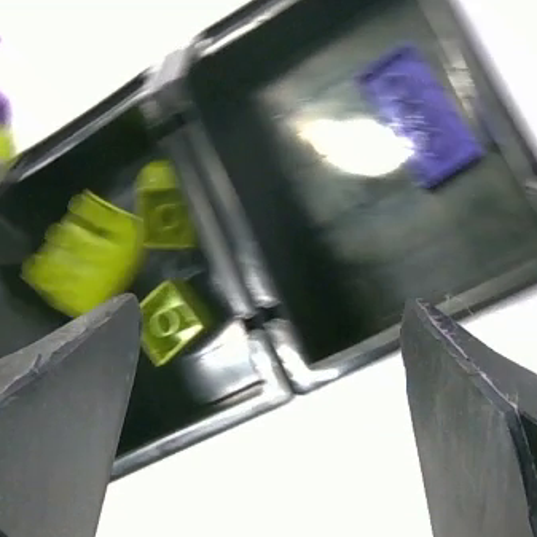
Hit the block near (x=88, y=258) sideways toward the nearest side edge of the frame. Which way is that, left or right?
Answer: left
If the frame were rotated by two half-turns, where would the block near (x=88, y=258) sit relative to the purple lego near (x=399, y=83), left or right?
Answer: left
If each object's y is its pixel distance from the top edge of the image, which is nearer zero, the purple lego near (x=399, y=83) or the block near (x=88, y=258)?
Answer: the purple lego
